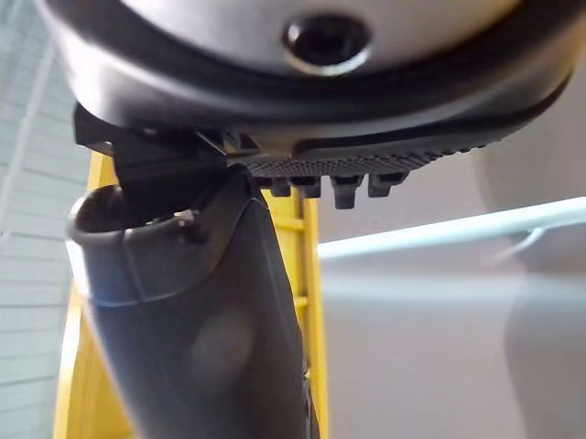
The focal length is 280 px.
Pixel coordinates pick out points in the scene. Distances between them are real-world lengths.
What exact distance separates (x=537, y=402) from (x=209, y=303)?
0.706m

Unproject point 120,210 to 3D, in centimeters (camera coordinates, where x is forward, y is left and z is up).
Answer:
(6.2, 4.0, 0.3)

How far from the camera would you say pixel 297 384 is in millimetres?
78

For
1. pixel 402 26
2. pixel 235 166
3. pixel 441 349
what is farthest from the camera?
pixel 441 349

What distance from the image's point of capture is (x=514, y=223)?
557 mm

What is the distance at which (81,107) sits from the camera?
0.063m

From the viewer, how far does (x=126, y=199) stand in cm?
6.1

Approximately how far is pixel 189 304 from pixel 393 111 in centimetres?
5.6

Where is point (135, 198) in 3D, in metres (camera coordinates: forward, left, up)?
(0.060, 0.036, 0.006)

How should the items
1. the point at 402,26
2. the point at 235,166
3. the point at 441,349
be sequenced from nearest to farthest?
the point at 402,26 → the point at 235,166 → the point at 441,349

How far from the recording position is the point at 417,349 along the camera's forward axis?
24.38 inches

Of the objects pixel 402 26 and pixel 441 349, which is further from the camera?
pixel 441 349

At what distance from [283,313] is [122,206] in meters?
0.047

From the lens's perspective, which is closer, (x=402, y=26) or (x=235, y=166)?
(x=402, y=26)

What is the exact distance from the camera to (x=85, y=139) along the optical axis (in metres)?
0.063

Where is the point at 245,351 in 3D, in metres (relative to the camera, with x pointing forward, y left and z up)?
(0.063, 0.012, -0.029)

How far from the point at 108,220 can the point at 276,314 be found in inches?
1.76

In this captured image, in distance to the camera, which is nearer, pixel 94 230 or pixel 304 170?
pixel 94 230

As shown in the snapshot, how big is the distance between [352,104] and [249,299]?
47mm

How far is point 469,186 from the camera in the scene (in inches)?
23.94

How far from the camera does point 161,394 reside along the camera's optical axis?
0.191 feet

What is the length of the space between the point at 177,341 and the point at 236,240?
0.024 meters

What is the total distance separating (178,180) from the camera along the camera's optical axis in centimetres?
5.9
